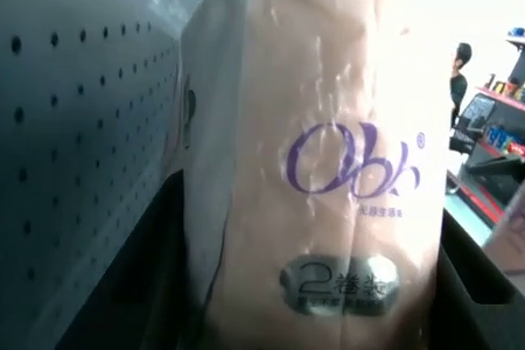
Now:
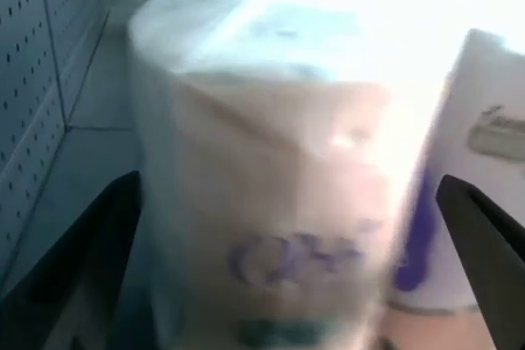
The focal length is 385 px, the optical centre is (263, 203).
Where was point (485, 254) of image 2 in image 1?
on the gripper
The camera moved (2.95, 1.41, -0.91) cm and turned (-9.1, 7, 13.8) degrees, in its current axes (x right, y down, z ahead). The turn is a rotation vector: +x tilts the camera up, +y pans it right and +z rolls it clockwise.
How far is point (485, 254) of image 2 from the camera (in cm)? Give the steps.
Same point in image 1: it moves with the camera, so can't triangulate
Estimated depth ≈ 9.8 cm
